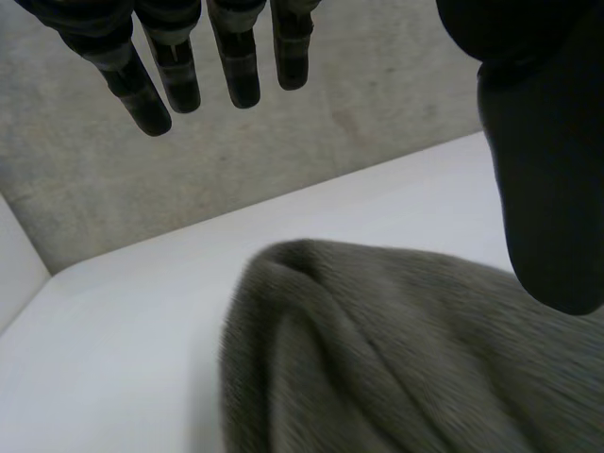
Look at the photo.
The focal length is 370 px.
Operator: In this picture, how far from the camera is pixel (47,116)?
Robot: 58.8 centimeters
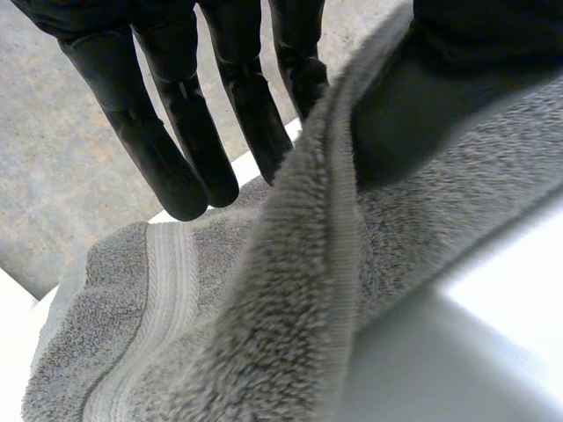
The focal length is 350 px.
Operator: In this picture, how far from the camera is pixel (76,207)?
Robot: 62.3 centimeters
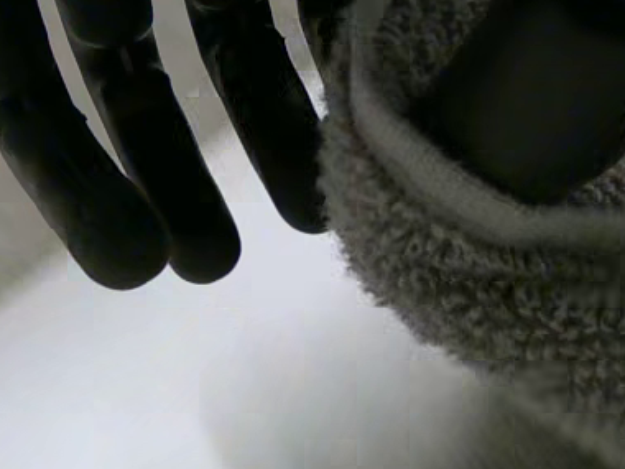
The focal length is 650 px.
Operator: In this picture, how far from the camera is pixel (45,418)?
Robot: 39.0 centimeters
